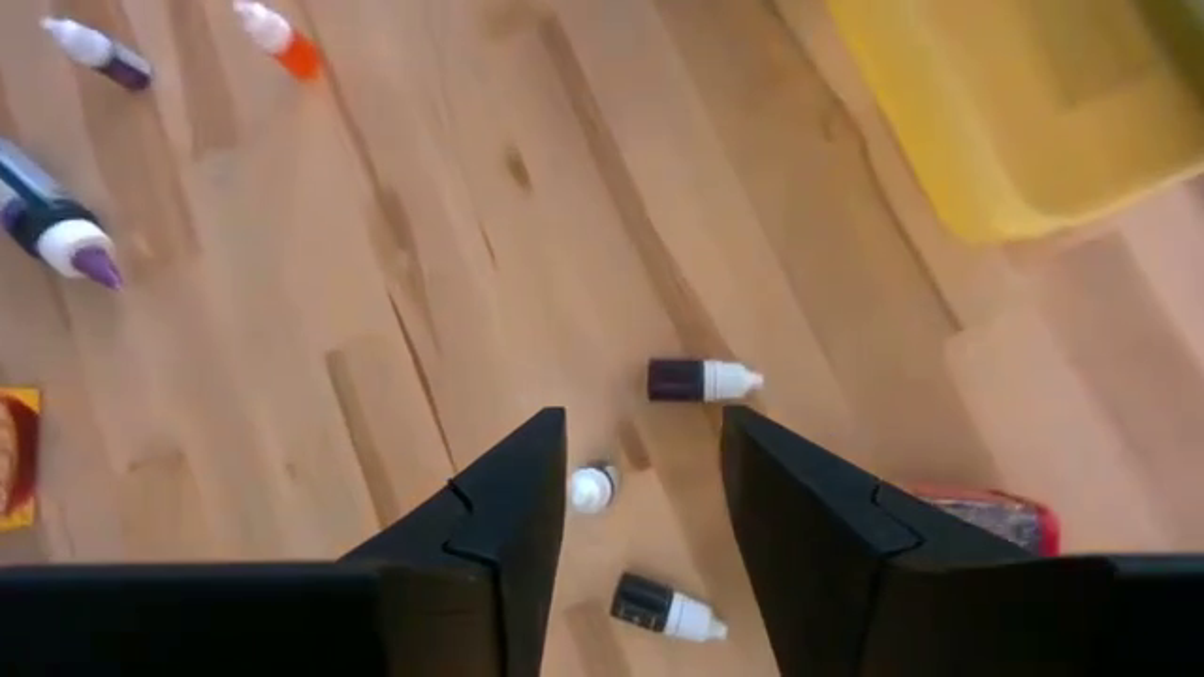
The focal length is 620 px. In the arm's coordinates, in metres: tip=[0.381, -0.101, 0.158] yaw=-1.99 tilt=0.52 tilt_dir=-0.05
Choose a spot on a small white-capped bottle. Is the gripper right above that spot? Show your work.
Small white-capped bottle: pixel (595, 478)
Spot straight below the gripper: (700, 425)
Error right in the image ~ -0.041 m
Error up in the image ~ -0.021 m
Image right, in the arm's axes = (cos(yaw), sin(yaw)) = (cos(-1.99), sin(-1.99)) = (-0.407, -0.913)
Image up, in the arm's axes = (-sin(yaw), cos(yaw)) = (0.913, -0.407)
Move = error right * image right + error up * image up = -0.041 * (-0.407, -0.913) + (-0.021) * (0.913, -0.407) = (-0.002, 0.046) m
Goal = tip + move = (0.381, -0.101) + (-0.002, 0.046) = (0.379, -0.055) m
Length of the move = sqrt((-0.002)**2 + 0.046**2) = 0.046 m
Lined up (within 0.02 m)? 0.046 >= 0.02, so no
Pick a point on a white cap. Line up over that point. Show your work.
White cap: pixel (728, 378)
Spot straight below the gripper: (700, 425)
Error right in the image ~ 0.012 m
Error up in the image ~ 0.020 m
Image right, in the arm's axes = (cos(yaw), sin(yaw)) = (cos(-1.99), sin(-1.99)) = (-0.407, -0.913)
Image up, in the arm's axes = (-sin(yaw), cos(yaw)) = (0.913, -0.407)
Move = error right * image right + error up * image up = 0.012 * (-0.407, -0.913) + 0.020 * (0.913, -0.407) = (0.013, -0.019) m
Goal = tip + move = (0.381, -0.101) + (0.013, -0.019) = (0.394, -0.120) m
Length of the move = sqrt(0.013**2 + (-0.019)**2) = 0.023 m
Lined up to begin with (within 0.02 m)? 0.023 >= 0.02, so no
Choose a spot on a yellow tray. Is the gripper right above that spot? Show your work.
Yellow tray: pixel (1043, 106)
Spot straight below the gripper: (700, 425)
Error right in the image ~ 0.150 m
Error up in the image ~ 0.138 m
Image right, in the arm's axes = (cos(yaw), sin(yaw)) = (cos(-1.99), sin(-1.99)) = (-0.407, -0.913)
Image up, in the arm's axes = (-sin(yaw), cos(yaw)) = (0.913, -0.407)
Move = error right * image right + error up * image up = 0.150 * (-0.407, -0.913) + 0.138 * (0.913, -0.407) = (0.065, -0.193) m
Goal = tip + move = (0.381, -0.101) + (0.065, -0.193) = (0.446, -0.294) m
Length of the move = sqrt(0.065**2 + (-0.193)**2) = 0.204 m
Lined up (within 0.02 m)? 0.204 >= 0.02, so no
